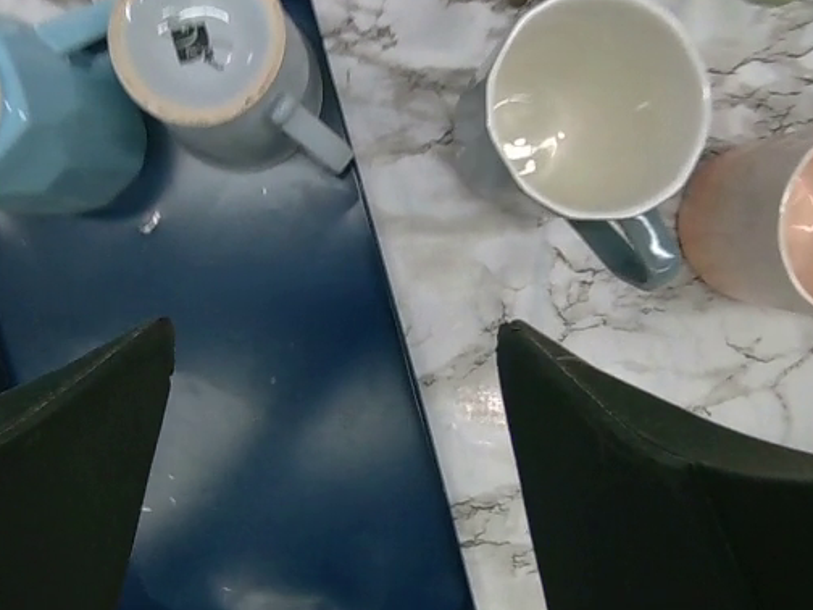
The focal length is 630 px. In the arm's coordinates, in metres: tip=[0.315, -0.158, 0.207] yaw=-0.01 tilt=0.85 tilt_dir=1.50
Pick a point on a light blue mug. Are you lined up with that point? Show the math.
Light blue mug: pixel (4, 113)
Going straight down, the gripper lands at: (326, 283)
Error right in the image ≈ -0.114 m
Error up in the image ≈ 0.068 m
Image right, in the arm's axes = (cos(yaw), sin(yaw)) = (cos(-0.01), sin(-0.01)) = (1.000, -0.010)
Image up, in the arm's axes = (-sin(yaw), cos(yaw)) = (0.010, 1.000)
Move = error right × image right + error up × image up = -0.114 × (1.000, -0.010) + 0.068 × (0.010, 1.000) = (-0.113, 0.069) m
Target = tip + move = (0.315, -0.158) + (-0.113, 0.069) = (0.202, -0.089) m
Length of the move = √((-0.113)² + 0.069²) = 0.132 m
Lined up (within 0.02 m)? 0.132 ≥ 0.02, so no
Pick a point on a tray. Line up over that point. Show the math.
Tray: pixel (297, 512)
Going straight down, the gripper lands at: (326, 283)
Error right in the image ≈ -0.017 m
Error up in the image ≈ -0.125 m
Image right, in the arm's axes = (cos(yaw), sin(yaw)) = (cos(-0.01), sin(-0.01)) = (1.000, -0.010)
Image up, in the arm's axes = (-sin(yaw), cos(yaw)) = (0.010, 1.000)
Move = error right × image right + error up × image up = -0.017 × (1.000, -0.010) + (-0.125) × (0.010, 1.000) = (-0.018, -0.125) m
Target = tip + move = (0.315, -0.158) + (-0.018, -0.125) = (0.297, -0.283) m
Length of the move = √((-0.018)² + (-0.125)²) = 0.126 m
Lined up already (within 0.02 m)? 0.126 ≥ 0.02, so no
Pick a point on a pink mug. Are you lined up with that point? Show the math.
Pink mug: pixel (778, 210)
Going straight down, the gripper lands at: (326, 283)
Error right in the image ≈ 0.184 m
Error up in the image ≈ 0.035 m
Image right, in the arm's axes = (cos(yaw), sin(yaw)) = (cos(-0.01), sin(-0.01)) = (1.000, -0.010)
Image up, in the arm's axes = (-sin(yaw), cos(yaw)) = (0.010, 1.000)
Move = error right × image right + error up × image up = 0.184 × (1.000, -0.010) + 0.035 × (0.010, 1.000) = (0.184, 0.033) m
Target = tip + move = (0.315, -0.158) + (0.184, 0.033) = (0.499, -0.125) m
Length of the move = √(0.184² + 0.033²) = 0.187 m
Lined up (within 0.02 m)? 0.187 ≥ 0.02, so no
